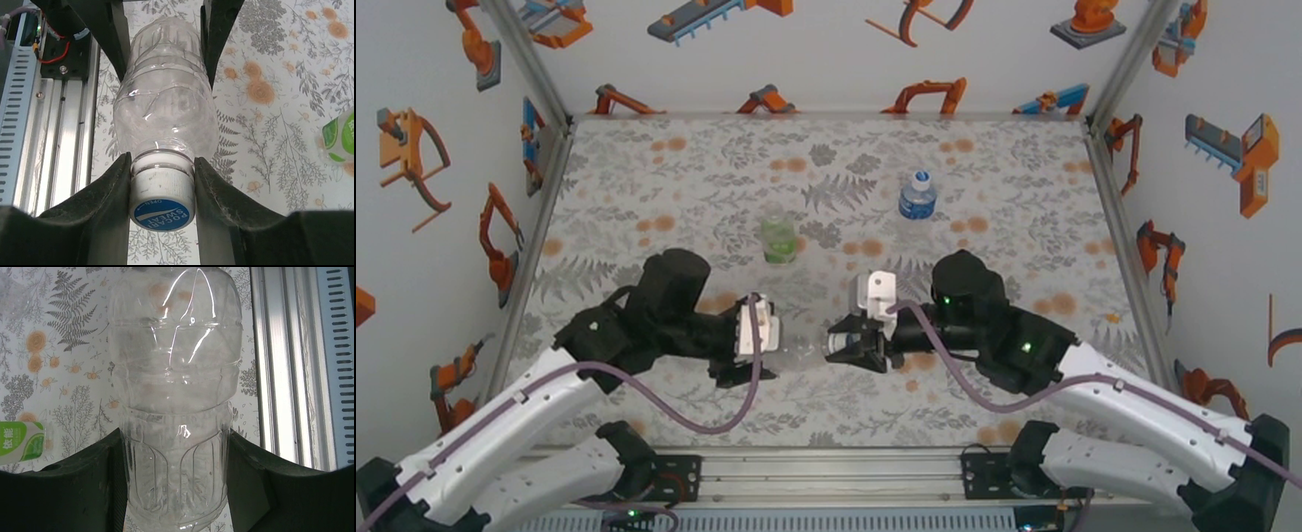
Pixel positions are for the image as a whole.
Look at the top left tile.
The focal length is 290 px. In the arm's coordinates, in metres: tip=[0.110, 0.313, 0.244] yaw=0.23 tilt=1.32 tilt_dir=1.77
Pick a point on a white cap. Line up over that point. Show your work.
White cap: pixel (161, 203)
Going straight down, the gripper lands at: (164, 162)
Offset right in the picture ≈ -0.003 m
Offset up in the picture ≈ -0.025 m
Picture right, in the arm's axes = (cos(yaw), sin(yaw)) = (cos(0.23), sin(0.23)) = (0.974, 0.228)
Picture up, in the arm's axes = (-sin(yaw), cos(yaw)) = (-0.228, 0.974)
Move = offset right · picture right + offset up · picture up = -0.003 · (0.974, 0.228) + (-0.025) · (-0.228, 0.974) = (0.003, -0.025) m
Target = tip + move = (0.110, 0.313) + (0.003, -0.025) = (0.113, 0.288) m
Length of the move = √(0.003² + (-0.025)²) = 0.025 m
Lined up to begin with (within 0.02 m)? 0.025 ≥ 0.02, so no
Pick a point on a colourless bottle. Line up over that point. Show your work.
Colourless bottle: pixel (165, 109)
Going straight down, the gripper lands at: (164, 162)
Offset right in the picture ≈ 0.000 m
Offset up in the picture ≈ 0.031 m
Picture right, in the arm's axes = (cos(yaw), sin(yaw)) = (cos(0.23), sin(0.23)) = (0.974, 0.228)
Picture up, in the arm's axes = (-sin(yaw), cos(yaw)) = (-0.228, 0.974)
Move = offset right · picture right + offset up · picture up = 0.000 · (0.974, 0.228) + 0.031 · (-0.228, 0.974) = (-0.007, 0.030) m
Target = tip + move = (0.110, 0.313) + (-0.007, 0.030) = (0.103, 0.343) m
Length of the move = √((-0.007)² + 0.030²) = 0.031 m
Lined up to begin with (within 0.02 m)? 0.031 ≥ 0.02, so no
